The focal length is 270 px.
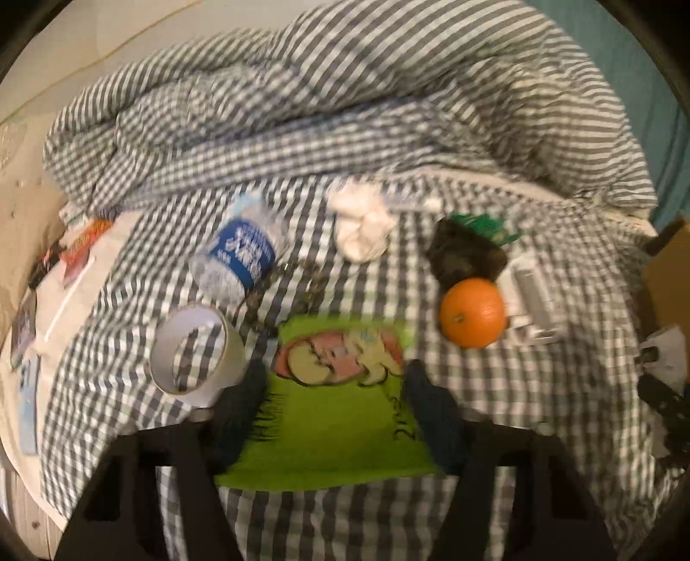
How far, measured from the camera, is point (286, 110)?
28.3cm

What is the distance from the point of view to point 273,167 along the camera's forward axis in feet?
1.144

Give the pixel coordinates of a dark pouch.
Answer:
[464,255]

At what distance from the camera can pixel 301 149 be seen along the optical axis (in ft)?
1.087

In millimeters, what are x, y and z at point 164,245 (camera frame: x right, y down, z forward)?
(-237, -69, 312)

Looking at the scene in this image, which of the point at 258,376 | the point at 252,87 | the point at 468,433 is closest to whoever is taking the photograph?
the point at 468,433

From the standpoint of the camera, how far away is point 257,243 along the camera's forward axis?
22.3 centimetres

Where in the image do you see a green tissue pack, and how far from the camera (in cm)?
(340,388), 9.8 cm

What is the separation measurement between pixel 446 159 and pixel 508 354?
0.310 m

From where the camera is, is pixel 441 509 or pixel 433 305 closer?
pixel 441 509

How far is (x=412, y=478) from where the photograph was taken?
143 millimetres

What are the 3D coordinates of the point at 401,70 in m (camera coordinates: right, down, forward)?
(0.080, -0.269, 0.226)

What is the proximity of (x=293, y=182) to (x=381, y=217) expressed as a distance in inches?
6.92

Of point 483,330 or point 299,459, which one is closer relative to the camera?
point 299,459

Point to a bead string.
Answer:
(311,284)

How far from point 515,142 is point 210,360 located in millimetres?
497

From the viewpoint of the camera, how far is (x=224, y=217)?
13.03 inches

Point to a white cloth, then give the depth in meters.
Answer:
[362,225], 0.251 meters

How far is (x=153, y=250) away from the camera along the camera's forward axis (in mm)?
304

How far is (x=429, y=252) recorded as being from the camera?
24.8 centimetres

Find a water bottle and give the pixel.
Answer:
[239,263]

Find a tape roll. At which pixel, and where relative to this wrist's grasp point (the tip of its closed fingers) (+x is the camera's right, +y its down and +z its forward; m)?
[194,355], offset (-0.125, 0.019, 0.079)

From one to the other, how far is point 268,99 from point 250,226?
0.625 ft
